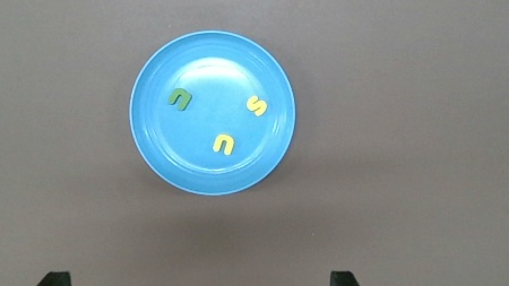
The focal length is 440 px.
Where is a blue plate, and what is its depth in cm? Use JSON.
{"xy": [212, 98], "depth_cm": 54.4}
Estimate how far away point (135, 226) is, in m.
0.565
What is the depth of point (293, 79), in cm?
54.4
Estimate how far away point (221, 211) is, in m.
0.562
